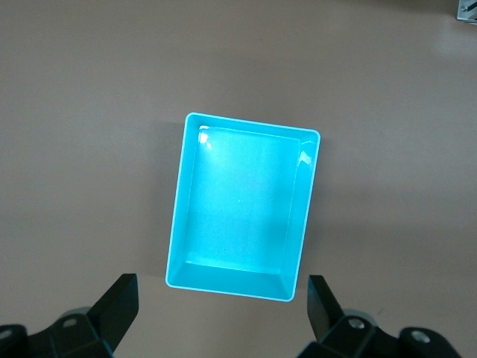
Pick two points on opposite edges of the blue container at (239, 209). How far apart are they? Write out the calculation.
Real size ≈ 24.8 cm
Opposite edges: (175, 199), (307, 217)
Size in the image = sqrt((307 - 175)^2 + (217 - 199)^2) = 133 px
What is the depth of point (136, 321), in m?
0.640
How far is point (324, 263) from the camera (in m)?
0.642
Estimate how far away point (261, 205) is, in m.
0.627
